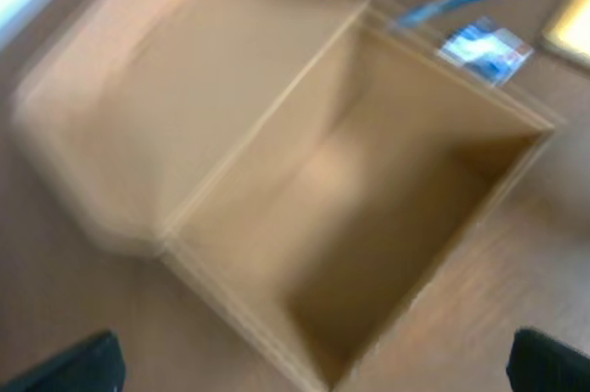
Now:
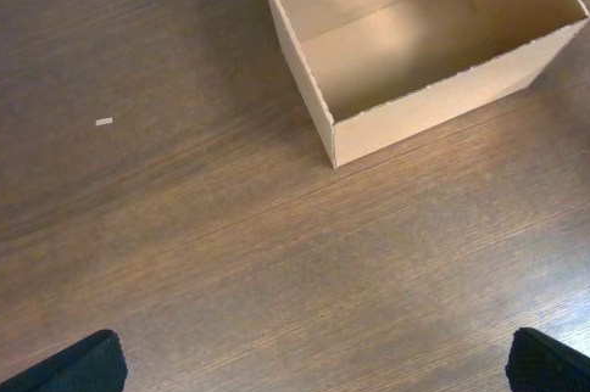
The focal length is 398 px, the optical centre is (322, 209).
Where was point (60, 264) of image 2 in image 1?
out of view
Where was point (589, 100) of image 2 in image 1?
[585, 191]
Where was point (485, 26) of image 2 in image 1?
[435, 144]
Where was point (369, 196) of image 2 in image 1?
out of view
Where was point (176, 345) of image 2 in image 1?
out of view
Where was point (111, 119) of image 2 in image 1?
hidden
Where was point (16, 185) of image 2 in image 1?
out of view
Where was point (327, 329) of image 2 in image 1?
out of view
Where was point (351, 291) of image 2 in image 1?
out of view
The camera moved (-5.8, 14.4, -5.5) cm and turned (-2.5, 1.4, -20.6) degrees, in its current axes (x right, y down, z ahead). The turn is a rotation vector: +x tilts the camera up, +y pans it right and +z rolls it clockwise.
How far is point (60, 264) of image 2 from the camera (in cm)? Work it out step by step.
Match in image 1: out of view, so can't triangulate
Depth by eye ≈ 36.4 cm
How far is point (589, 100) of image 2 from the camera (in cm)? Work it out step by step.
Match in image 1: (585, 191)
Lens distortion: small
With the camera's turn undone = (585, 191) rotated by (2.5, -1.4, 20.6) degrees = (564, 265)
Disparity in y = 265 − 100 = 165 px
Pixels from centre = 265 − 209 = 56 px
Depth = (focal length × move down − pixels from centre × move ahead) / disparity = (398 × 14.4 − 56 × (-5.5)) / 165 = (5731.2 − (-308)) / 165 = 6039.2 / 165 = 36.6 cm
